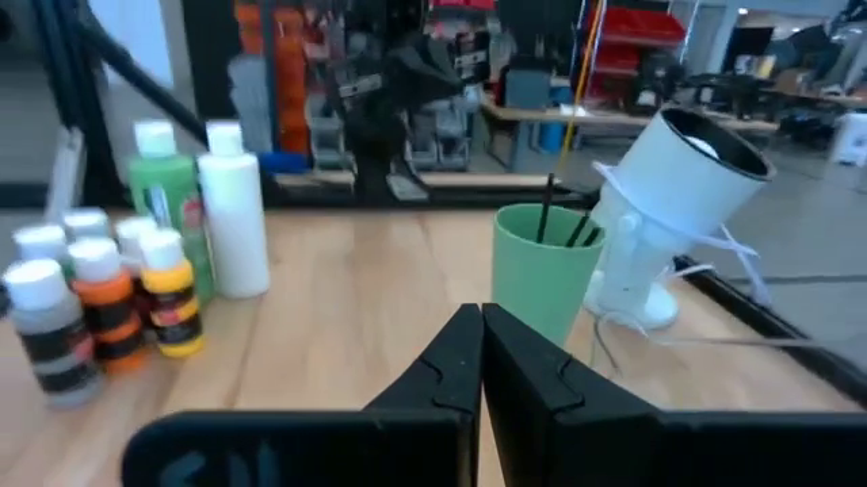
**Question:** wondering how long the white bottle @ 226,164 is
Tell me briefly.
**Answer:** The longest measurement of the white bottle @ 226,164 is around 0.163 metres.

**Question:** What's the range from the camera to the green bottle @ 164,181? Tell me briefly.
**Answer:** The depth of the green bottle @ 164,181 is 0.356 metres.

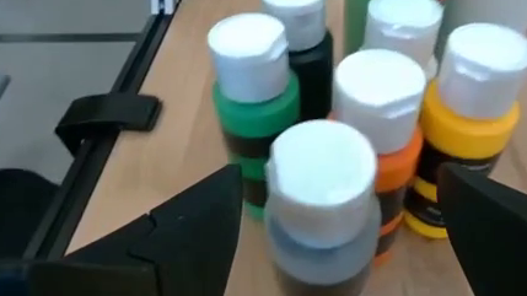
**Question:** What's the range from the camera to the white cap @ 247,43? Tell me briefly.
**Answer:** The depth of the white cap @ 247,43 is 0.135 metres.

